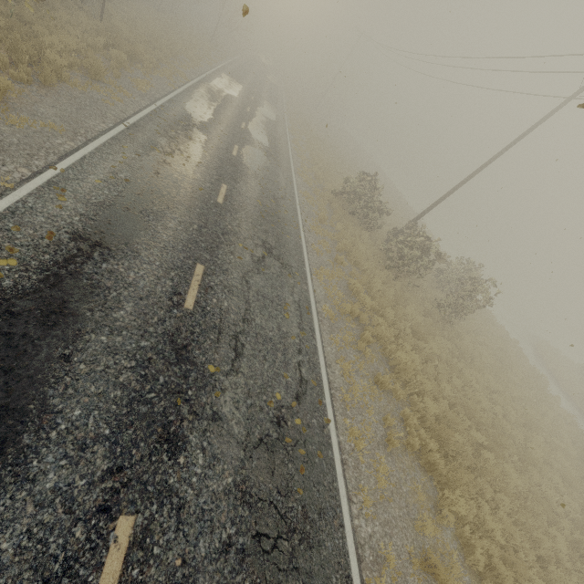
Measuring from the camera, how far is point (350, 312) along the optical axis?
34.1 feet

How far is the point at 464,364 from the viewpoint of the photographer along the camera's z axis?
1327cm

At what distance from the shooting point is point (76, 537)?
10.3ft

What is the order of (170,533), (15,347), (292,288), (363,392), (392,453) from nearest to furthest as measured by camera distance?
(170,533) → (15,347) → (392,453) → (363,392) → (292,288)

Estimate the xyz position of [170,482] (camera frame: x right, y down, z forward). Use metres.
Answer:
(-1.64, 2.56, 3.93)

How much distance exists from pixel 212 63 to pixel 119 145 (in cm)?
2356

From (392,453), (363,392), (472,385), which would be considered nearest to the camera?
(392,453)

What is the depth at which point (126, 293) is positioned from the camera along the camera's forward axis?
17.9 ft

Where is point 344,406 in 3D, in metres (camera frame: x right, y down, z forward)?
(1.29, 2.82, 7.19)

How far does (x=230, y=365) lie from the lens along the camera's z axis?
18.8ft

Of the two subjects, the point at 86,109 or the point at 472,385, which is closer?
the point at 86,109

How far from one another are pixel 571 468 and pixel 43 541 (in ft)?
55.9

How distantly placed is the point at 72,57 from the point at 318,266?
1183 centimetres

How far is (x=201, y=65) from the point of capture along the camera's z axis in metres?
23.4

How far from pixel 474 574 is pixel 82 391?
853cm

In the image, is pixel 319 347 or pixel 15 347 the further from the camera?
pixel 319 347

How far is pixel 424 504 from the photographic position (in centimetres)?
662

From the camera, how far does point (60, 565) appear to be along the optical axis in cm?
295

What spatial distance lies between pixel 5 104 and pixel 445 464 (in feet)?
48.5

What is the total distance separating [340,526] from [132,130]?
1225cm

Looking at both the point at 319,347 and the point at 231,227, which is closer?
the point at 319,347

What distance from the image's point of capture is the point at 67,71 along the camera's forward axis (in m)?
10.3
